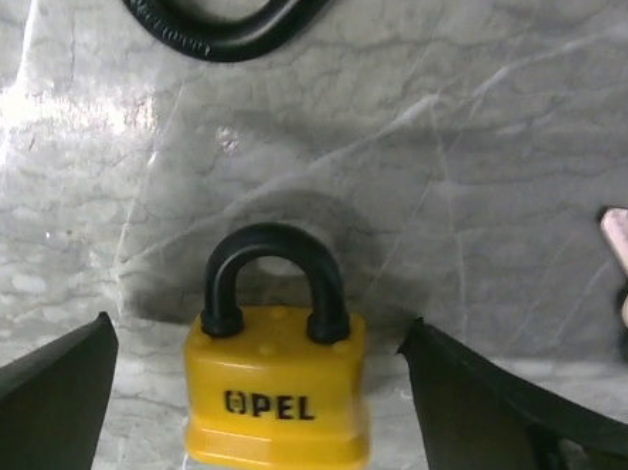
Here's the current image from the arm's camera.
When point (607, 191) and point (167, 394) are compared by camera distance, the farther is point (167, 394).
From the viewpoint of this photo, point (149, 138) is 128 millimeters away.
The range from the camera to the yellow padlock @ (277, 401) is 130 millimeters.
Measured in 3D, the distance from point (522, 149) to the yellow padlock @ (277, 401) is 79 millimeters.
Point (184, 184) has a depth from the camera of 134 millimeters.
